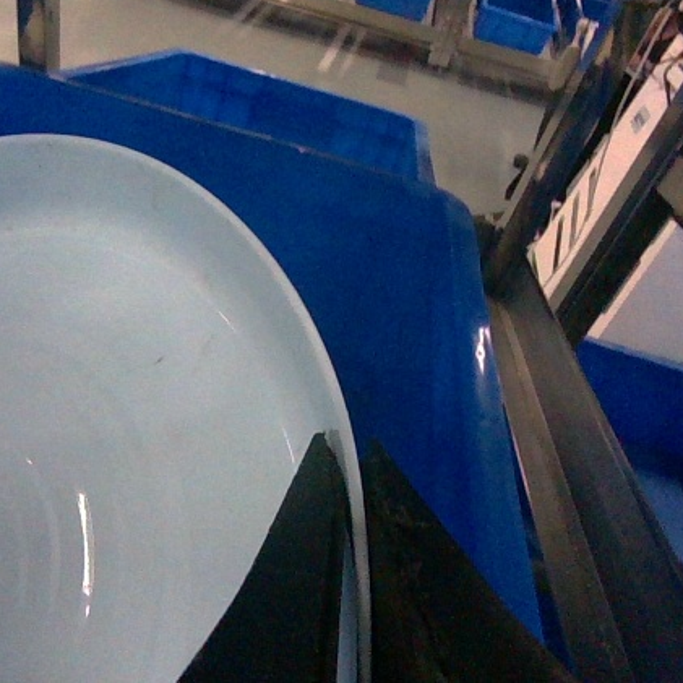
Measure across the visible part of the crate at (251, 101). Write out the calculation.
Actual size ≈ 33.8 cm
Opposite edges: (116, 62), (429, 153)
Apparent size = √((429 − 116)² + (153 − 62)²) = 326 px
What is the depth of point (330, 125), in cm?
86.2
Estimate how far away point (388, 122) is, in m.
0.852
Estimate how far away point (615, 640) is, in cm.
39.7
